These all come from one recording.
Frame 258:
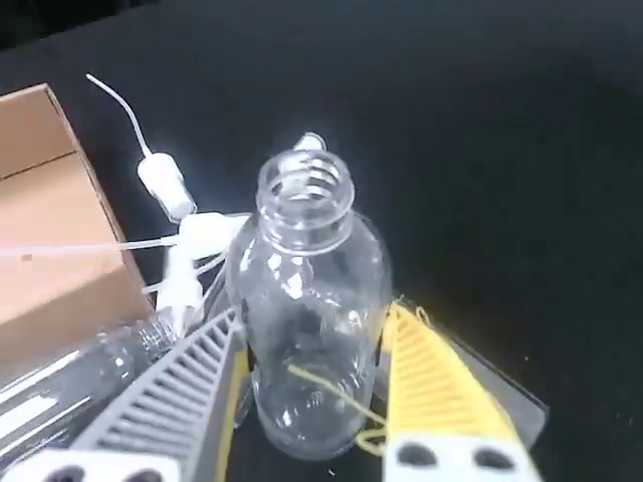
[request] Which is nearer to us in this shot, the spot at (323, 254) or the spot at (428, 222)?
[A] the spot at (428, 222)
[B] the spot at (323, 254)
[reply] B
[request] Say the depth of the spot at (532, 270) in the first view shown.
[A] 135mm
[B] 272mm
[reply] B
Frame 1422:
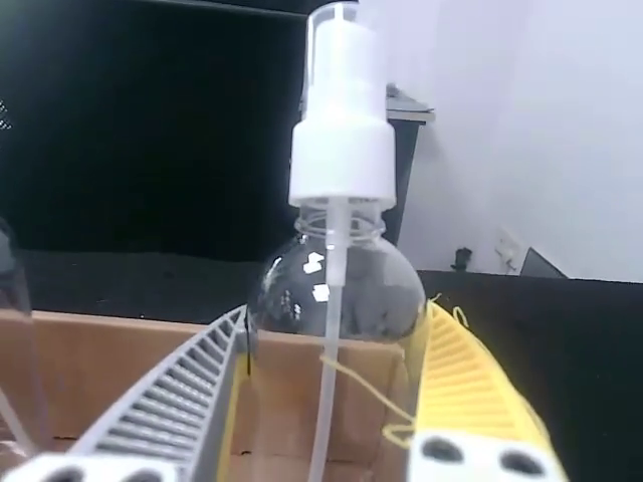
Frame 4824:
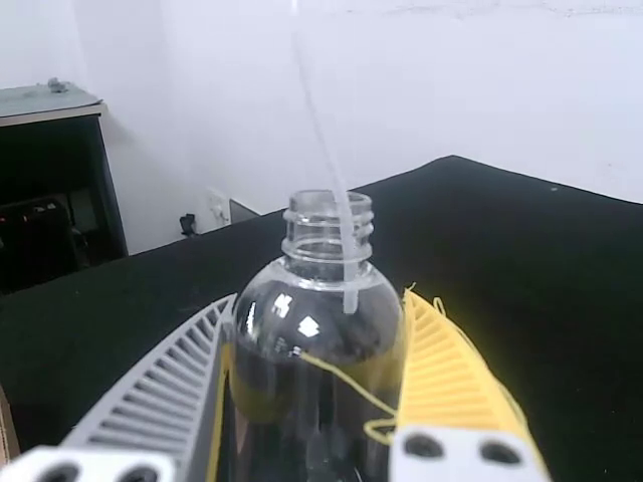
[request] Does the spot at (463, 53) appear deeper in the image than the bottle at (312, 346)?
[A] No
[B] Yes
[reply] B
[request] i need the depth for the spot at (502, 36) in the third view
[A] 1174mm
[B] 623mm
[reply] B
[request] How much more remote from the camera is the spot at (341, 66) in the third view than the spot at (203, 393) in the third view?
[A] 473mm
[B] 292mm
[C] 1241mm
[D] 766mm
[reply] D
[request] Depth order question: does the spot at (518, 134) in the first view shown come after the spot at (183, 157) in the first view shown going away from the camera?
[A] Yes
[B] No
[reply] B
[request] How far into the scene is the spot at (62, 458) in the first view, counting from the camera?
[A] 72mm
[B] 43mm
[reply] A
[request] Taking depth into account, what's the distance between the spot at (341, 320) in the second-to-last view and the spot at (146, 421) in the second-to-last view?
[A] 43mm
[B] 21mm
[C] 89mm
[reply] A
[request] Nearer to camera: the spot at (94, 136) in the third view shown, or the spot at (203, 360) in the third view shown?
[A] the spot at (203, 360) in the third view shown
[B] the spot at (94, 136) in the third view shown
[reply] A
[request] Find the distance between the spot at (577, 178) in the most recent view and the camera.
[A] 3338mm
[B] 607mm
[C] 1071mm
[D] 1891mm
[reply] B
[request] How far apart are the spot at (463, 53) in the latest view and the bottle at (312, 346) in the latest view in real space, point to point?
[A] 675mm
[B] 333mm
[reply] A
